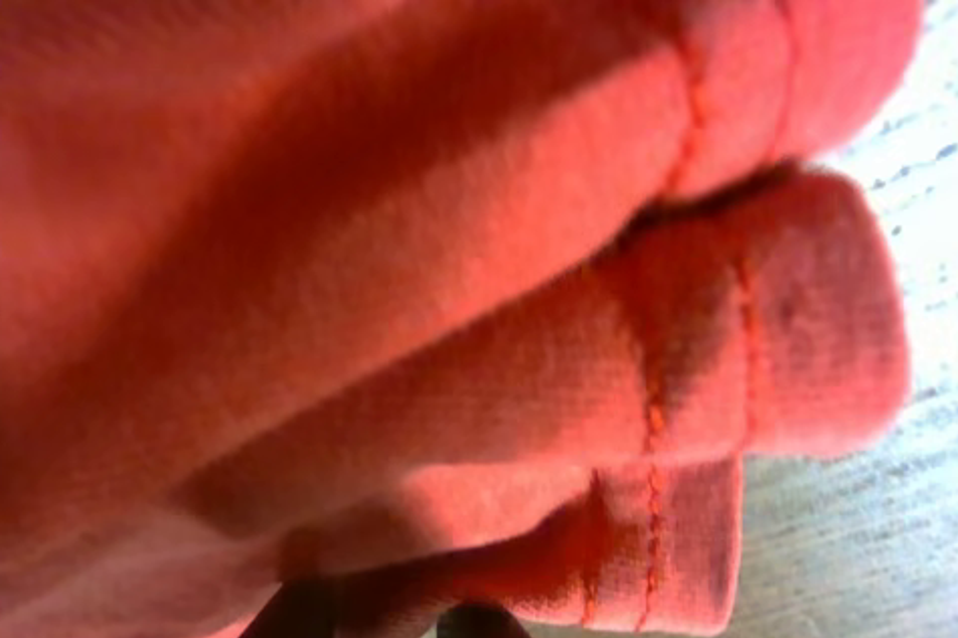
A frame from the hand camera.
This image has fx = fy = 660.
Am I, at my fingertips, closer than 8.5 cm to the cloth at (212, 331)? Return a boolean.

True

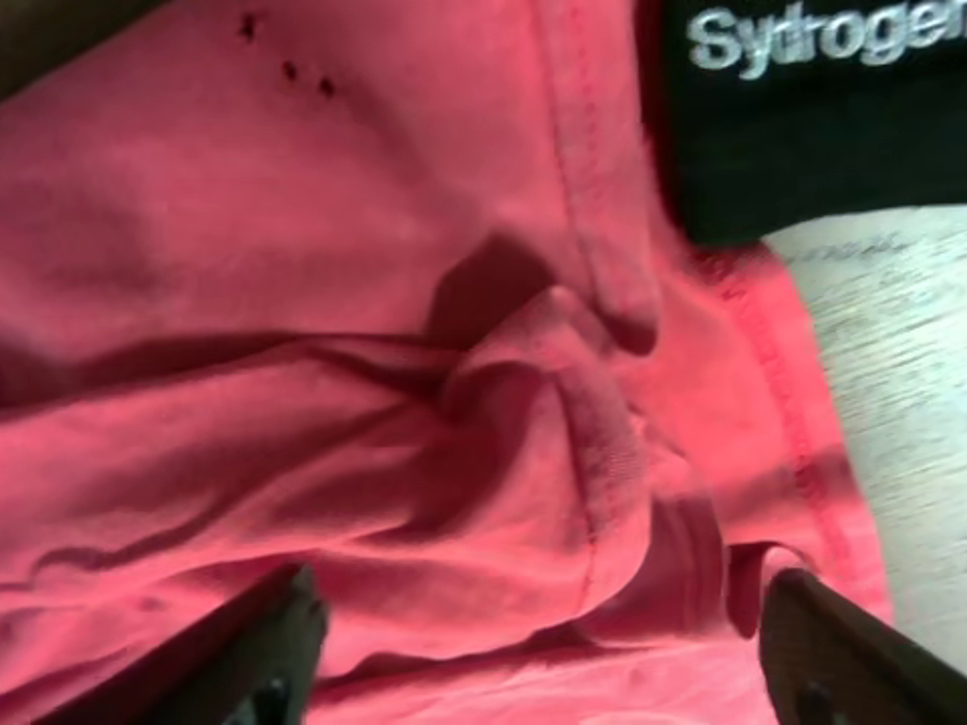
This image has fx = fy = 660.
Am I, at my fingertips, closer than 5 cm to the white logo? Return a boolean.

False

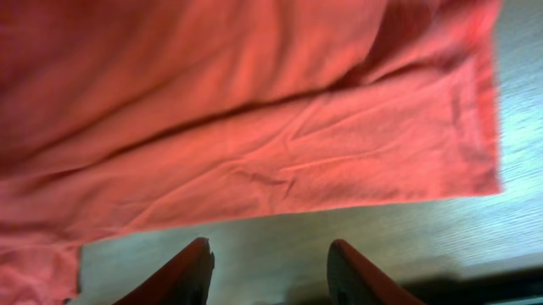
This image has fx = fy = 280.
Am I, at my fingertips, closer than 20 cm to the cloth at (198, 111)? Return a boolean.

True

